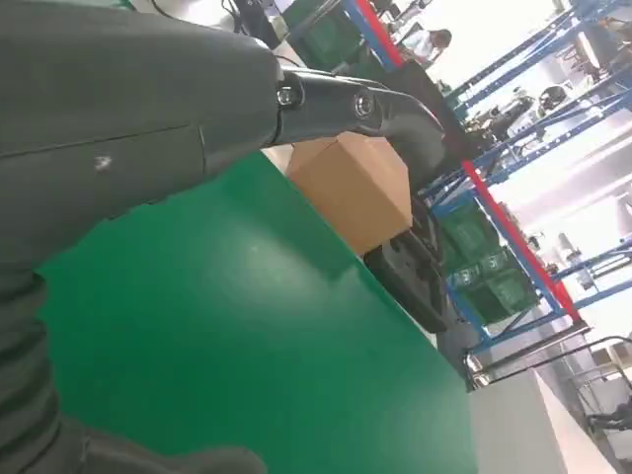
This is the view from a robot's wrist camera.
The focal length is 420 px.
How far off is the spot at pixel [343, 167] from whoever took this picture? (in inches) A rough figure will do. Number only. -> 26
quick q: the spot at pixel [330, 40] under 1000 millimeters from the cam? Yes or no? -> No
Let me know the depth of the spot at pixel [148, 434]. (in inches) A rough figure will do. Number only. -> 12
